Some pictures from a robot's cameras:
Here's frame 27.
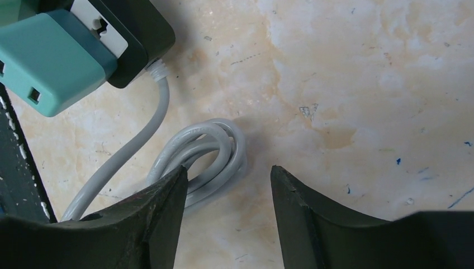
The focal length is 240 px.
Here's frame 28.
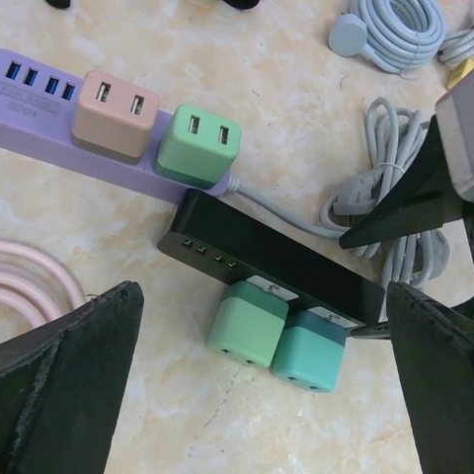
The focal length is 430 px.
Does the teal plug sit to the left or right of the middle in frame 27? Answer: left
